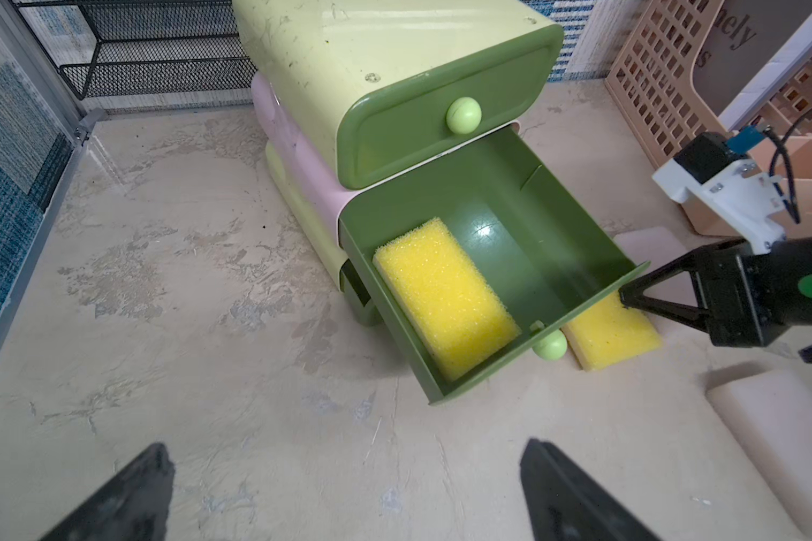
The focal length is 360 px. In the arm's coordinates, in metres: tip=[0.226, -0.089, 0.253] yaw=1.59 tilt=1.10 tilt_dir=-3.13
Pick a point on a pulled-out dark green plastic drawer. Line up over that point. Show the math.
Pulled-out dark green plastic drawer: pixel (572, 257)
Going straight down, the gripper lands at: (348, 515)
Error right in the image ≈ 0.200 m
Error up in the image ≈ 0.175 m
Image right, in the arm's axes = (cos(yaw), sin(yaw)) = (cos(1.59), sin(1.59)) = (-0.019, 1.000)
Image up, in the arm's axes = (-sin(yaw), cos(yaw)) = (-1.000, -0.019)
Move = error right · image right + error up · image up = 0.200 · (-0.019, 1.000) + 0.175 · (-1.000, -0.019) = (-0.179, 0.197) m
New position = tip + move = (0.226, -0.089) + (-0.179, 0.197) = (0.047, 0.108) m
Distance to move = √((-0.179)² + 0.197²) = 0.266 m
Lined up before moving (within 0.02 m)? 0.266 ≥ 0.02, so no
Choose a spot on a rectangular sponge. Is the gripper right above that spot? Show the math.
Rectangular sponge: pixel (444, 291)
Going straight down, the gripper lands at: (348, 515)
Error right in the image ≈ 0.076 m
Error up in the image ≈ 0.135 m
Image right, in the arm's axes = (cos(yaw), sin(yaw)) = (cos(1.59), sin(1.59)) = (-0.019, 1.000)
Image up, in the arm's axes = (-sin(yaw), cos(yaw)) = (-1.000, -0.019)
Move = error right · image right + error up · image up = 0.076 · (-0.019, 1.000) + 0.135 · (-1.000, -0.019) = (-0.136, 0.073) m
New position = tip + move = (0.226, -0.089) + (-0.136, 0.073) = (0.090, -0.016) m
Distance to move = √((-0.136)² + 0.073²) = 0.154 m
Lined up (within 0.02 m)? 0.154 ≥ 0.02, so no
